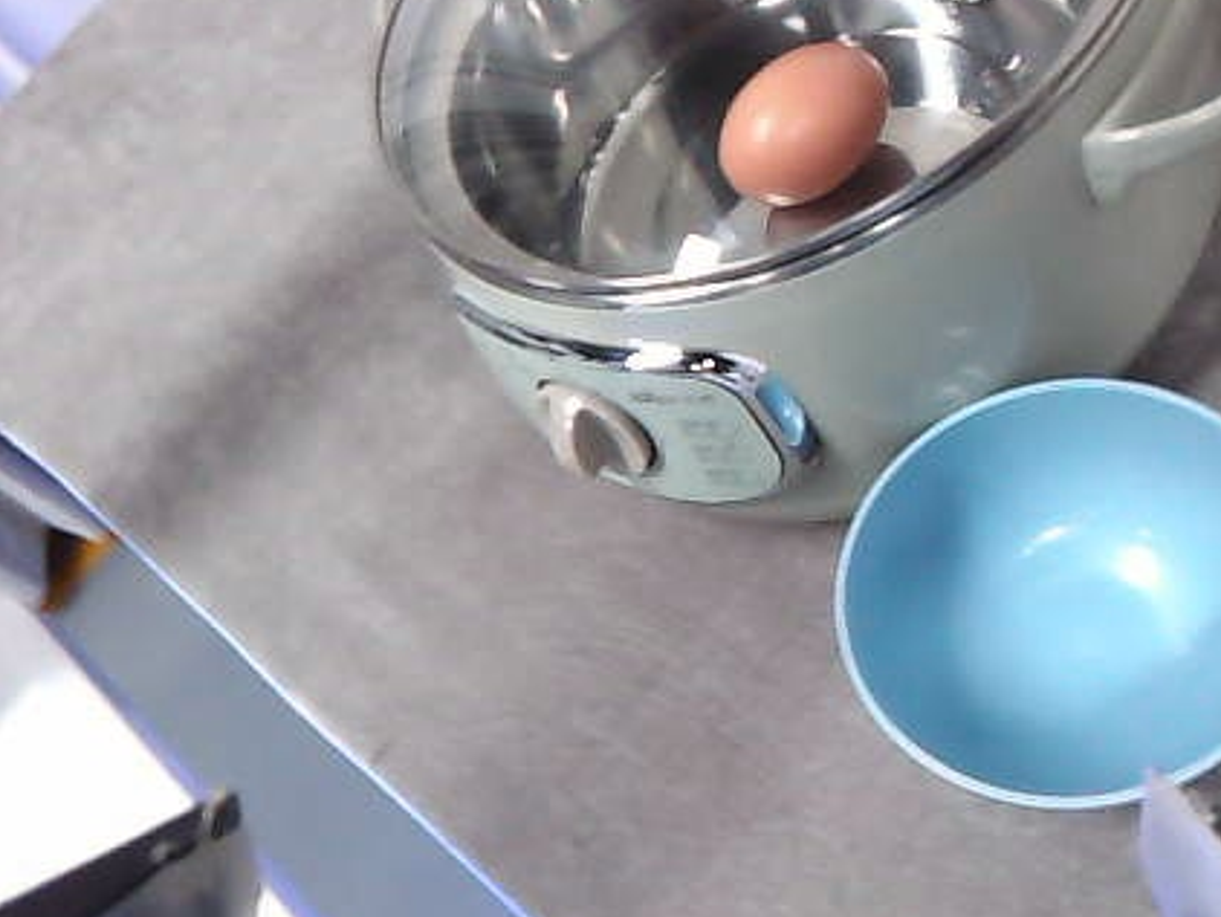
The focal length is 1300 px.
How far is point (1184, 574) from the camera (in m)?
0.37
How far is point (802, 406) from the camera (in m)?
0.35
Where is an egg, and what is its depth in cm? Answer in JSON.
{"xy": [802, 122], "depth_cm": 40.4}
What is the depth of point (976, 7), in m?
0.43
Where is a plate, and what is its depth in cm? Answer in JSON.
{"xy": [1080, 591], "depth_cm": 38.8}
